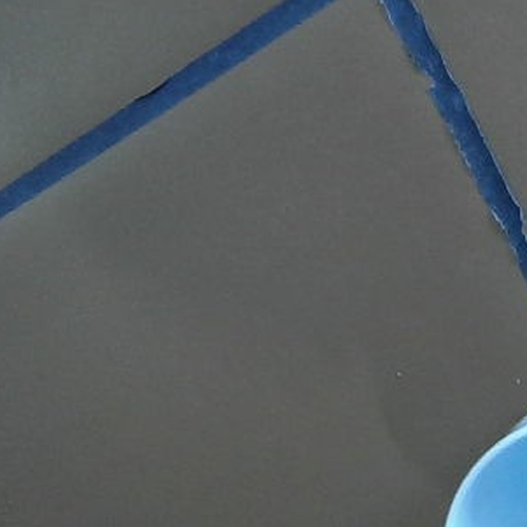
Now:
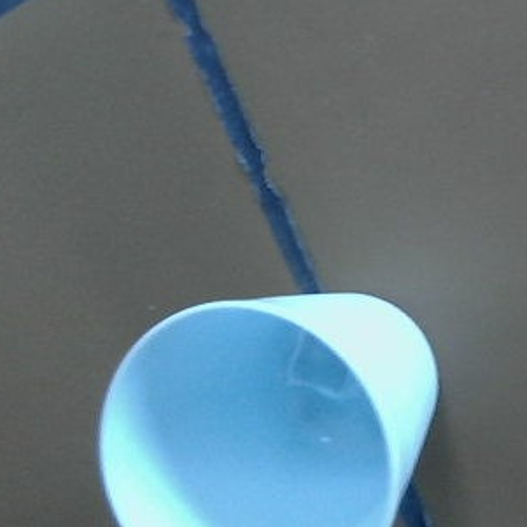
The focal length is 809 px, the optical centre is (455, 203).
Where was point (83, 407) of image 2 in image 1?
[329, 475]
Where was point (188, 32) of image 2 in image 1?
[432, 84]
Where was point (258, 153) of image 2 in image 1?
[515, 209]
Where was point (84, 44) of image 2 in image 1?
[317, 100]
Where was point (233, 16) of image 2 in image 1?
[483, 65]
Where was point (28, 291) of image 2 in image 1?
[266, 357]
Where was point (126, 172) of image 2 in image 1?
[369, 233]
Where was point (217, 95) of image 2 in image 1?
[468, 149]
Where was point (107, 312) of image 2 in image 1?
[353, 378]
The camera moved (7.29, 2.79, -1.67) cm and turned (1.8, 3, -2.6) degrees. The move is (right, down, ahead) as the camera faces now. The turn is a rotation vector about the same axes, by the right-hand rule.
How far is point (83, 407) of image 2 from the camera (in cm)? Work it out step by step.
Match in image 1: (329, 475)
Lens distortion: small
With the camera's turn undone = (329, 475) rotated by (-1.8, -3, 2.6) degrees = (270, 499)
Parallax in x = 270 − 83 = 187 px
Pixels from centre = 270 − 455 = -185 px
Depth = (focal length × move right − pixels from centre × move ahead) ÷ parallax = (809 × 7.29 − (-185) × (-1.67)) ÷ 187 = (5897.61 − 308.95) ÷ 187 = 5588.66 ÷ 187 = 29.9 cm
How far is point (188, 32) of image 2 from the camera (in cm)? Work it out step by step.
Match in image 1: (432, 84)
Lens distortion: small
With the camera's turn undone = (432, 84) rotated by (-1.8, -3, 2.6) degrees = (395, 108)
Parallax in x = 395 − 188 = 207 px
Pixels from centre = 395 − 455 = -60 px
Depth = (focal length × move right − pixels from centre × move ahead) ÷ parallax = (809 × 7.29 − (-60) × (-1.67)) ÷ 207 = (5897.61 − 100.2) ÷ 207 = 5797.41 ÷ 207 = 28.0 cm
